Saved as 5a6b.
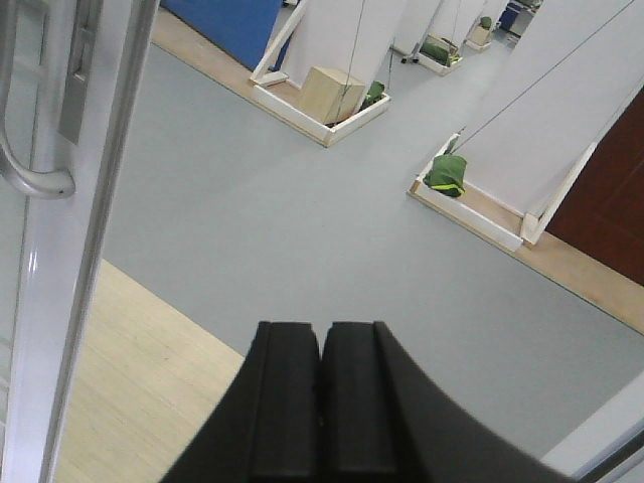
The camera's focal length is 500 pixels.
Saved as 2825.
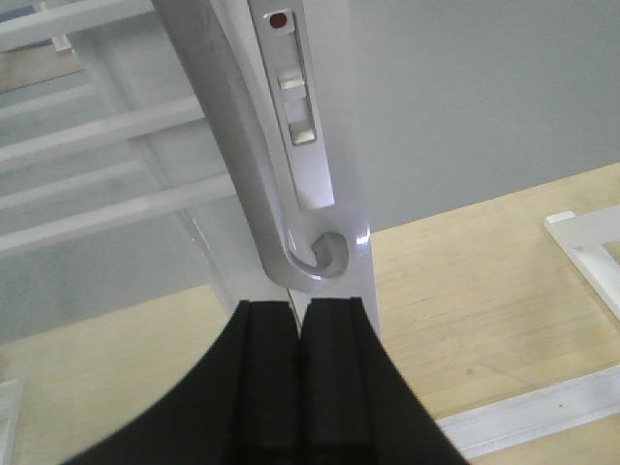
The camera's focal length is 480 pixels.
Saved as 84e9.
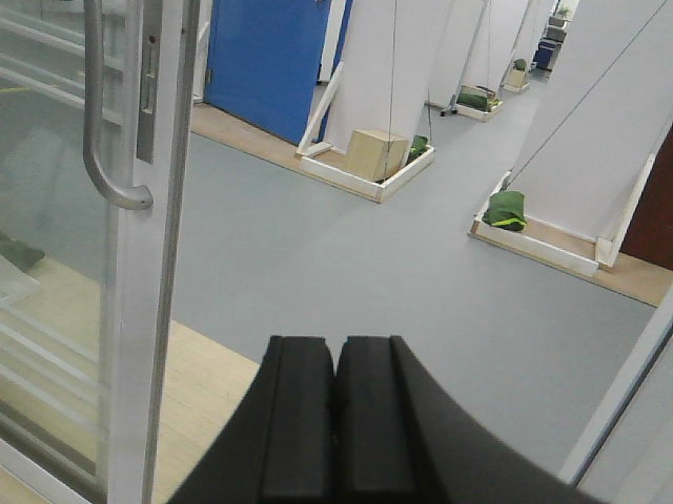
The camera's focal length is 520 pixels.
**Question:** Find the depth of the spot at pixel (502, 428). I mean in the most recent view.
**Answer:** roughly 1.54 meters

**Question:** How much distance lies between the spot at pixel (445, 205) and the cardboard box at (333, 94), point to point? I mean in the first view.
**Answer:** roughly 0.84 meters

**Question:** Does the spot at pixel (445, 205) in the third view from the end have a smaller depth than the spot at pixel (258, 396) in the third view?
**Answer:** no

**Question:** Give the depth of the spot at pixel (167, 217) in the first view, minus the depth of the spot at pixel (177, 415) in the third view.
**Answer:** 0.42 meters

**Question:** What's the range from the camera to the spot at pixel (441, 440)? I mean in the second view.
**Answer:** roughly 0.07 meters

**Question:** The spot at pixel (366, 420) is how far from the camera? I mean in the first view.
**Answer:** roughly 0.08 meters

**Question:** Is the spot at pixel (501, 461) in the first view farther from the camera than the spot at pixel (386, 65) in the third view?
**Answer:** no

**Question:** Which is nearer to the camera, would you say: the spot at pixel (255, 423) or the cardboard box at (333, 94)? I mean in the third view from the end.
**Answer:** the spot at pixel (255, 423)

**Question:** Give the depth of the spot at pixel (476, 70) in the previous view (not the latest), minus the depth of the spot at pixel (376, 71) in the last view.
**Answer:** -1.38 meters

